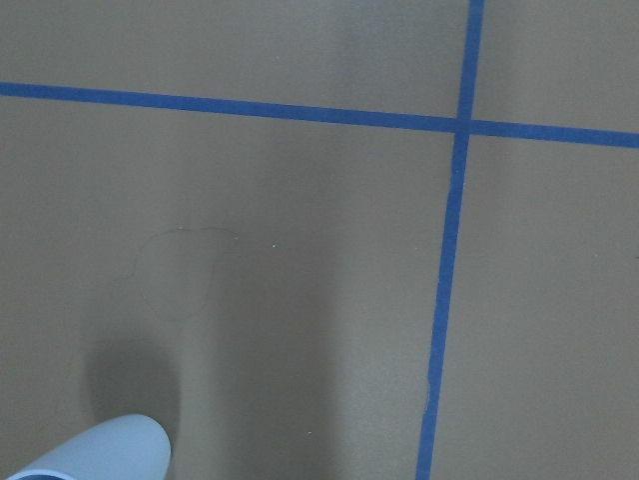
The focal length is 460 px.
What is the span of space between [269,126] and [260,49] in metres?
0.06

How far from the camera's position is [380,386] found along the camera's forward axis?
13.24 inches

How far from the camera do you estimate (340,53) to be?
327 millimetres

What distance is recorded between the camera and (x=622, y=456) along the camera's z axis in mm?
323

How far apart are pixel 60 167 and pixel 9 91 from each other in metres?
0.07

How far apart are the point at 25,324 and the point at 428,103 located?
0.35 metres

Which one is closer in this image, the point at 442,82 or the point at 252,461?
the point at 442,82

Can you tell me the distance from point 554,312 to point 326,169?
189 mm

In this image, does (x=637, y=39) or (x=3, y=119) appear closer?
(x=637, y=39)

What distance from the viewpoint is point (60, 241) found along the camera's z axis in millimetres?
354

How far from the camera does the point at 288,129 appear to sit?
33.3 cm

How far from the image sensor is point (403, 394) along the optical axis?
335mm

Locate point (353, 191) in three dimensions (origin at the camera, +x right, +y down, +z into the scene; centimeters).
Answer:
(2.5, -3.4, 33.1)

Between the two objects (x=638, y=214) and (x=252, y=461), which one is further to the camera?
(x=252, y=461)

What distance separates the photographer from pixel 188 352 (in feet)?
1.14

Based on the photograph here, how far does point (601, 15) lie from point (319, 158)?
213 millimetres

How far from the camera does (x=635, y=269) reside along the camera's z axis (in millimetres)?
316

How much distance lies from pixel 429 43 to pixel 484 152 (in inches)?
3.35

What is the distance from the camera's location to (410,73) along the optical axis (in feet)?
1.06

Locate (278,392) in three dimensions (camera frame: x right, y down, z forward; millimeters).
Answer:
(-31, 115, 344)

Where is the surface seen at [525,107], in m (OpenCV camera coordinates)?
(0.142, -0.090, 0.317)
